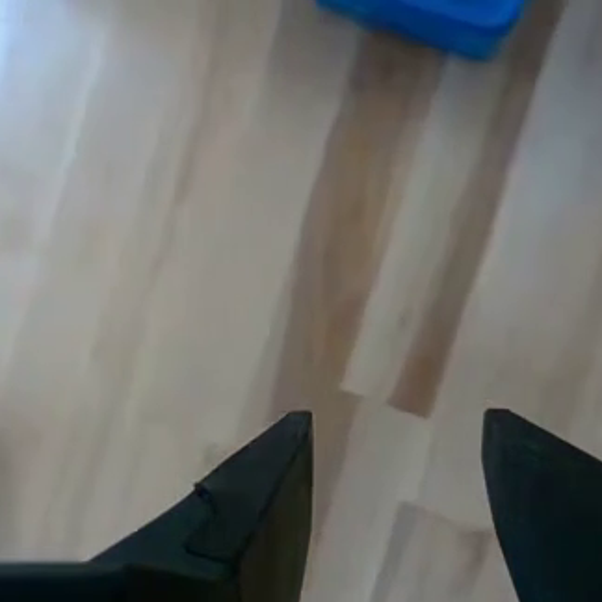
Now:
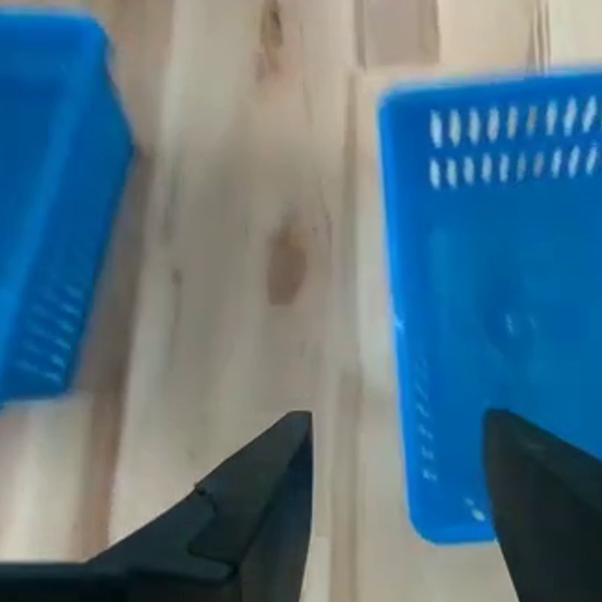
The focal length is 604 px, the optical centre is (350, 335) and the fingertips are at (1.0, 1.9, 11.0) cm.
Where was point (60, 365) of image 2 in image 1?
[494, 25]
